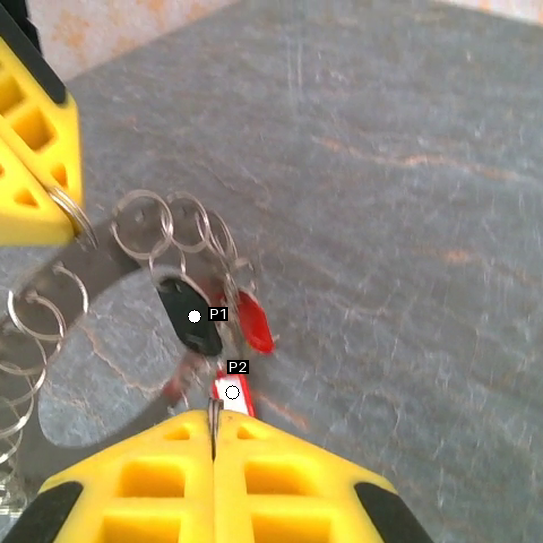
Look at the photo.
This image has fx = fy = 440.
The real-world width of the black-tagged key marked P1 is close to 1.7 cm.
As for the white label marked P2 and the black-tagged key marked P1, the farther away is the white label.
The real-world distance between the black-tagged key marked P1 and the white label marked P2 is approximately 11.0 cm.
